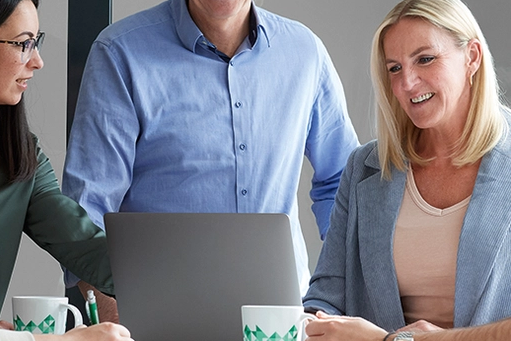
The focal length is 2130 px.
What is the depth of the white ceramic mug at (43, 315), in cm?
295.0
